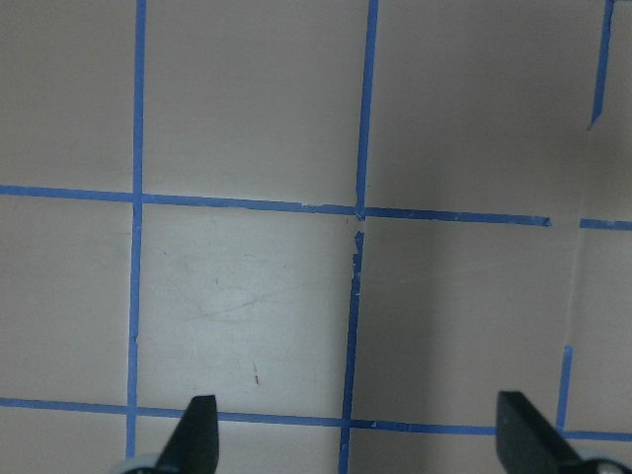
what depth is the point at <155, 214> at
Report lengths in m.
~0.492 m.
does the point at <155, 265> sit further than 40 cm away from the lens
Yes.
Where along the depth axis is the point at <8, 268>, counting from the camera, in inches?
~19.6 in.
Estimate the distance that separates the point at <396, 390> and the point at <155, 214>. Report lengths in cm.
~32.6 cm.
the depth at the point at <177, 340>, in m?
~0.504 m.
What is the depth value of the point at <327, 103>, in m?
~0.480 m.
